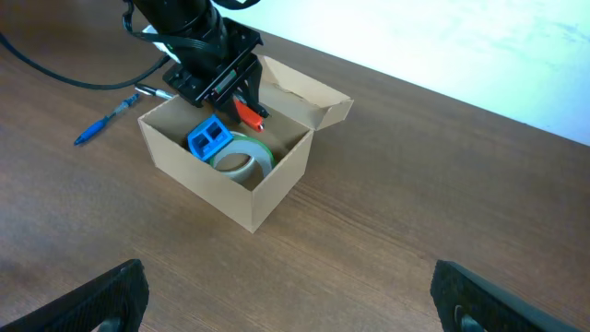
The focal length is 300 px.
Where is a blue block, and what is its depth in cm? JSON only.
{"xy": [209, 136], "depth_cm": 39.8}
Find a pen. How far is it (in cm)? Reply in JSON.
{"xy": [97, 127], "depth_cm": 49.3}
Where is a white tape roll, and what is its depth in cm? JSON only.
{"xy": [244, 146], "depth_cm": 42.0}
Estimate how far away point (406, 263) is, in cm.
41.1
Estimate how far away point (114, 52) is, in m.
0.644
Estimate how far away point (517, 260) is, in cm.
43.3
